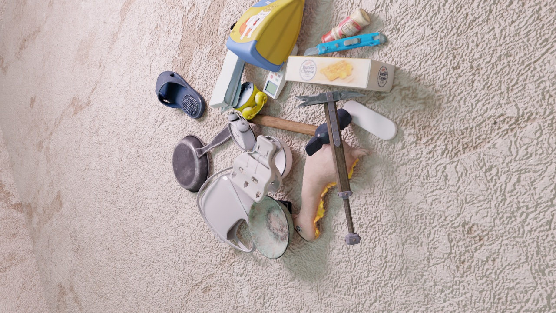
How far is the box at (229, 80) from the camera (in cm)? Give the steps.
Opposite edges: (240, 57), (222, 110)
Actual size ≈ 14.7 cm
Size in the image = √((240 - 222)² + (110 - 57)²) = 56 px
Focal length ≈ 400 px
Distance = focal length · actual size / size in the image = 400 · 14.7 / 56 = 105.0 cm
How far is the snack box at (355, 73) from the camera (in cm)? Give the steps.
Opposite edges: (286, 65), (394, 78)
Actual size ≈ 23.0 cm
Size in the image = √((394 - 286)² + (78 - 65)²) = 109 px
Distance = focal length · actual size / size in the image = 400 · 23.0 / 109 = 84.4 cm
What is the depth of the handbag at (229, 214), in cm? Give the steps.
Opposite edges: (208, 178), (253, 250)
Actual size ≈ 23.4 cm
Size in the image = √((253 - 208)² + (250 - 178)²) = 85 px
Distance = focal length · actual size / size in the image = 400 · 23.4 / 85 = 110.1 cm
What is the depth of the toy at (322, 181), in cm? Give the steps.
Opposite edges: (356, 147), (301, 237)
Actual size ≈ 24.1 cm
Size in the image = √((356 - 301)² + (237 - 147)²) = 105 px
Distance = focal length · actual size / size in the image = 400 · 24.1 / 105 = 91.8 cm
